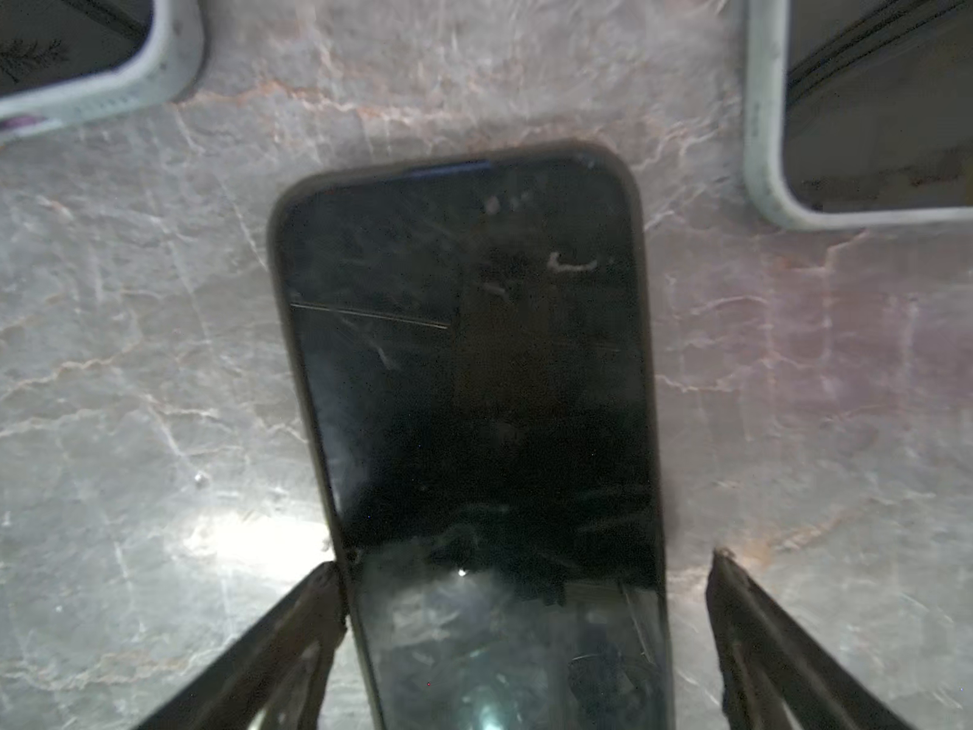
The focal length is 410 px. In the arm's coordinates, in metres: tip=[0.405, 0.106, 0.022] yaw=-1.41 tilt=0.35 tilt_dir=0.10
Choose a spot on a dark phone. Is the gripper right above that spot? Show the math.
Dark phone: pixel (65, 49)
Spot straight below the gripper: (519, 585)
Gap right in the picture ≈ -0.083 m
Gap up in the picture ≈ 0.103 m
Picture right, in the arm's axes = (cos(yaw), sin(yaw)) = (cos(-1.41), sin(-1.41)) = (0.160, -0.987)
Picture up, in the arm's axes = (-sin(yaw), cos(yaw)) = (0.987, 0.160)
Move = gap right · picture right + gap up · picture up = -0.083 · (0.160, -0.987) + 0.103 · (0.987, 0.160) = (0.088, 0.098) m
New position = tip + move = (0.405, 0.106) + (0.088, 0.098) = (0.493, 0.204) m
Distance to move = √(0.088² + 0.098²) = 0.132 m
Lined up (within 0.02 m)? 0.132 ≥ 0.02, so no
